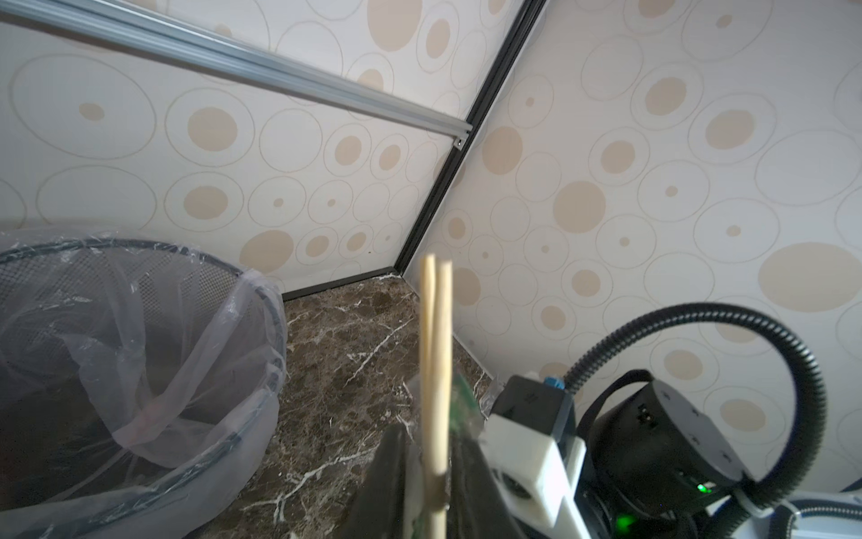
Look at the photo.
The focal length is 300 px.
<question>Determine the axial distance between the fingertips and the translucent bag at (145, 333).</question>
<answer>about 20.3 cm</answer>
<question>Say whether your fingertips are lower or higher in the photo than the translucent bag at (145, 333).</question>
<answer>lower</answer>
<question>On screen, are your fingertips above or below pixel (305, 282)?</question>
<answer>below</answer>
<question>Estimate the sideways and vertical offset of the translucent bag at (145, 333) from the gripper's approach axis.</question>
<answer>left 30.9 cm, down 12.0 cm</answer>
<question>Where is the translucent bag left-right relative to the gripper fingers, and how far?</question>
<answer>left 30.9 cm</answer>
